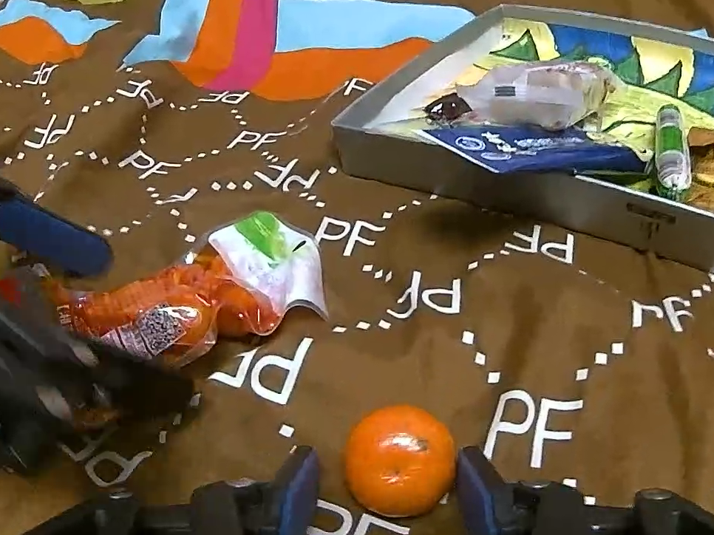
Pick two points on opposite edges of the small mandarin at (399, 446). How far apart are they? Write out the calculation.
True span ≈ 3.0 cm
Edges: (399, 405), (399, 517)
Span in pixels = 517 − 405 = 112 px
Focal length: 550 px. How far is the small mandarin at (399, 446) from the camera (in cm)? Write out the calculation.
Distance from the camera = focal length × true span / span in pixels = 550 × 3.0 / 112 = 14.7 cm
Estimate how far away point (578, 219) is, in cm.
24.7
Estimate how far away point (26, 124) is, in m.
0.301
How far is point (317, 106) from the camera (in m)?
0.363
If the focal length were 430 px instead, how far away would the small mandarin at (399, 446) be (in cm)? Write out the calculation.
Distance from the camera = focal length × true span / span in pixels = 430 × 3.0 / 112 = 11.5 cm
